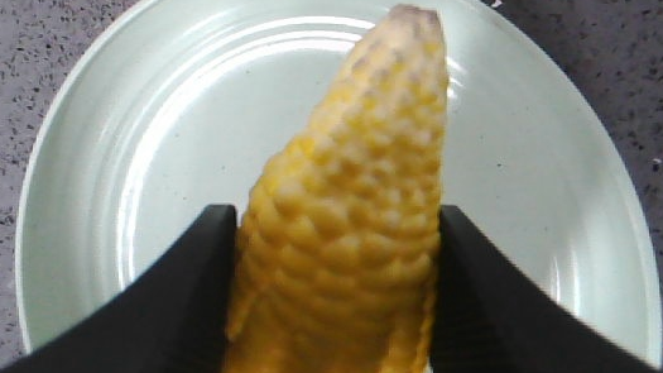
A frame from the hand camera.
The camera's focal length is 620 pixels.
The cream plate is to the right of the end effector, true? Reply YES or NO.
NO

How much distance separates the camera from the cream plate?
about 8.2 inches

